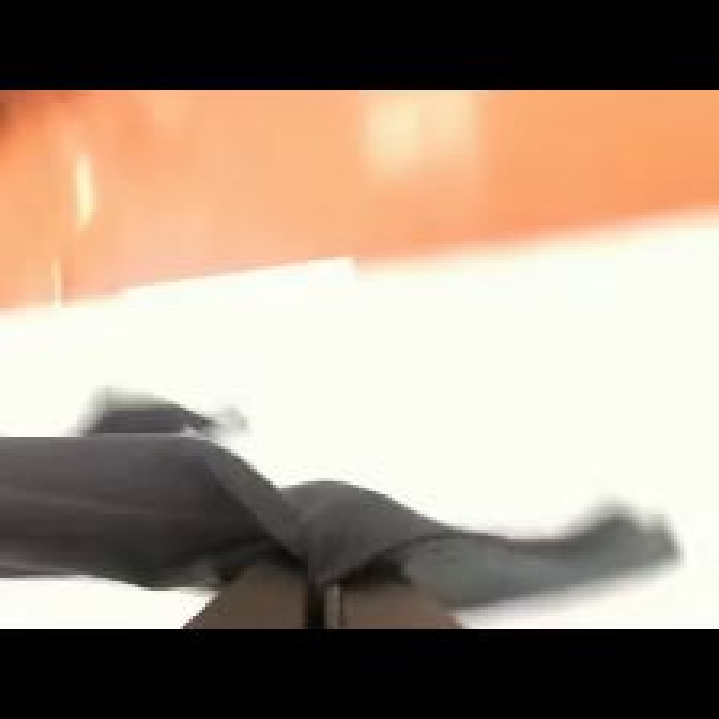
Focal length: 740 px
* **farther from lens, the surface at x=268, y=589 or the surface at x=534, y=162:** The surface at x=534, y=162.
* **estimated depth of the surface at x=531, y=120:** 22.5 inches.
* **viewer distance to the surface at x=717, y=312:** 21.8 inches.
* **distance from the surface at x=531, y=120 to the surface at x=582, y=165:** 2.1 inches.
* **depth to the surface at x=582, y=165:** 22.5 inches.
